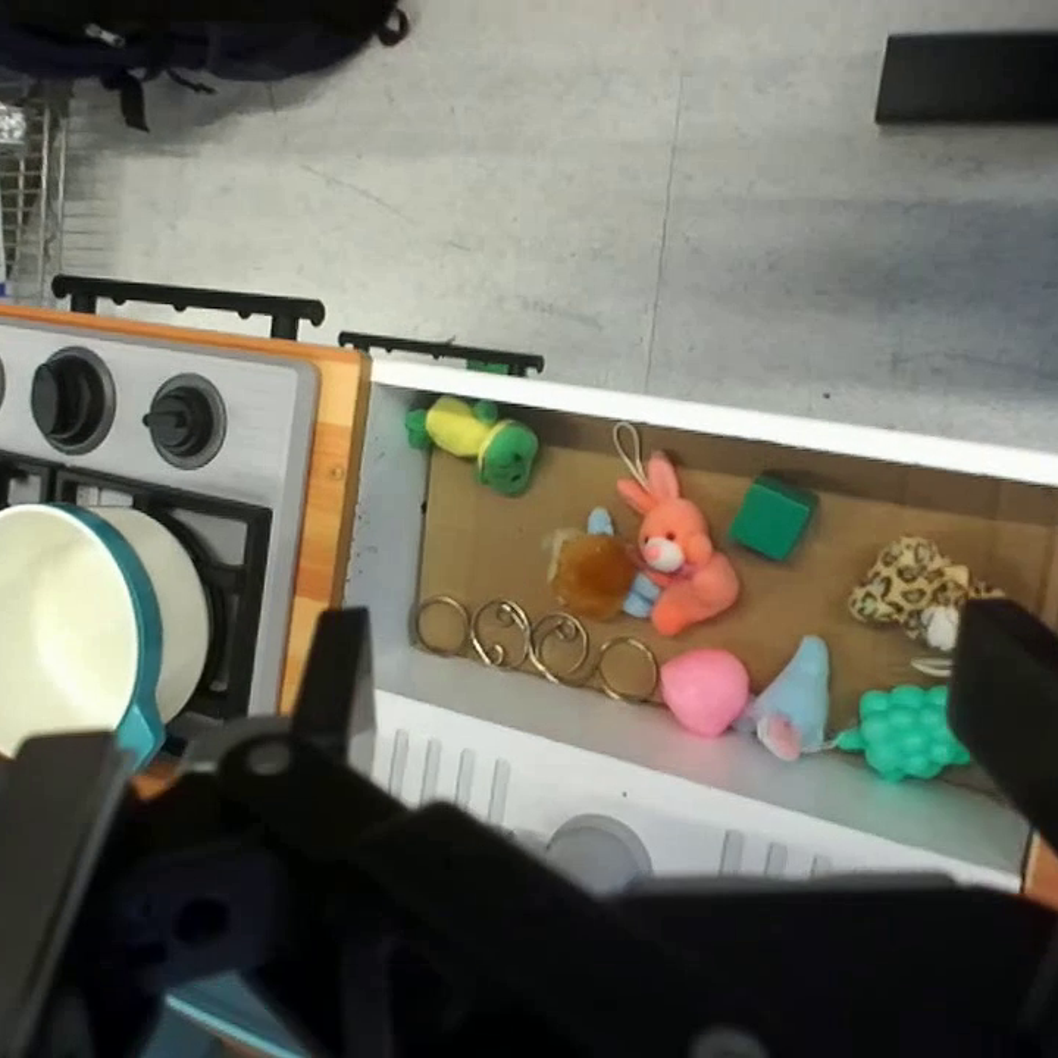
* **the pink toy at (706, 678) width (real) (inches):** 1.7
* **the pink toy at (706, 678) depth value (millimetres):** 539
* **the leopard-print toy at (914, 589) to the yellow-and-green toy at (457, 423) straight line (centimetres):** 24.4
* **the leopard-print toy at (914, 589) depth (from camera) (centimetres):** 50.0
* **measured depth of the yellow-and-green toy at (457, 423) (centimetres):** 57.8
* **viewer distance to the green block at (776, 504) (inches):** 20.3
